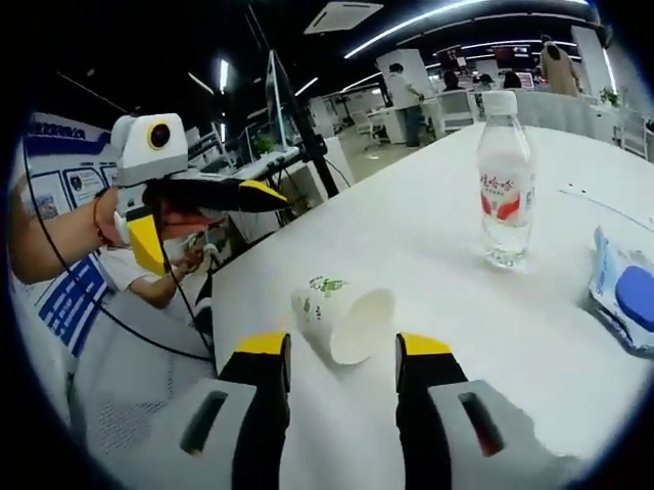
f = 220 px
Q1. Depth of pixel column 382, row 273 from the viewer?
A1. approx. 10.1 inches

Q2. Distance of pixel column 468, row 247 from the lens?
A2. approx. 9.0 inches

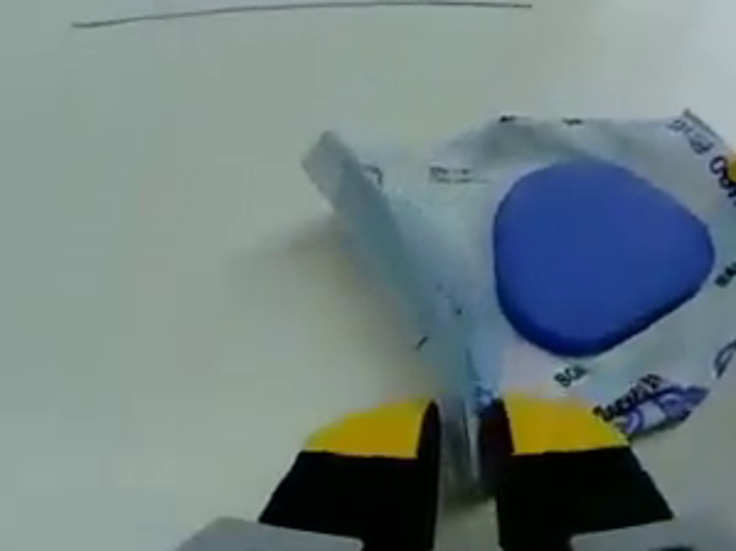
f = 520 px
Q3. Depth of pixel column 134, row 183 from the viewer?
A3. approx. 6.5 inches

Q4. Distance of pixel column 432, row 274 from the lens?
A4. approx. 5.8 inches

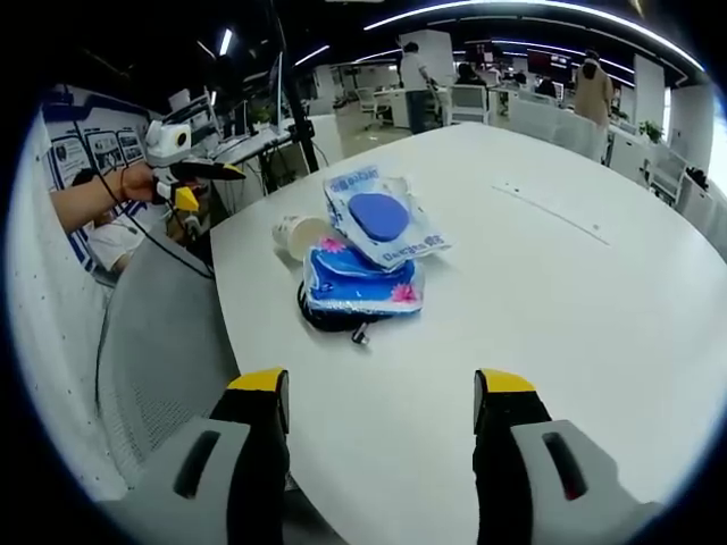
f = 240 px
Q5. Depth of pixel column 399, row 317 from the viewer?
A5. approx. 10.9 inches

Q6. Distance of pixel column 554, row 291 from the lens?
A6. approx. 10.1 inches

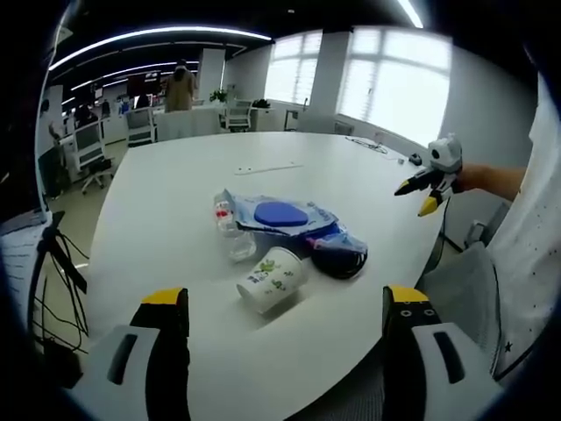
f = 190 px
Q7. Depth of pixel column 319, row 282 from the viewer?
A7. approx. 11.5 inches

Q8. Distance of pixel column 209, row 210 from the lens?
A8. approx. 16.0 inches

